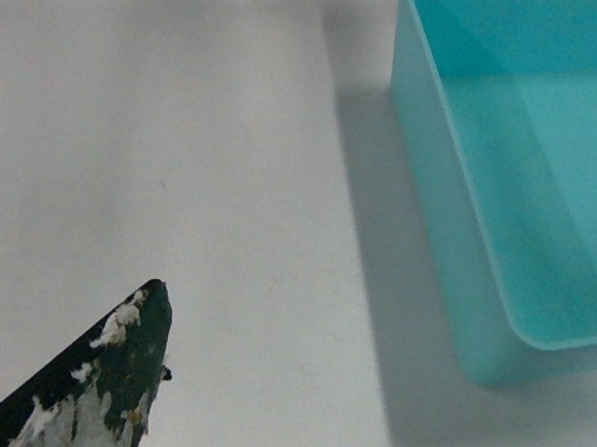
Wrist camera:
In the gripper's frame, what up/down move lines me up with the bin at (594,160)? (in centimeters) down: 12.3cm
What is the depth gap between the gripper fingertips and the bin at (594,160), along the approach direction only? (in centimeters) 26.6cm
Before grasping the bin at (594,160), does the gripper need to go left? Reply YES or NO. NO
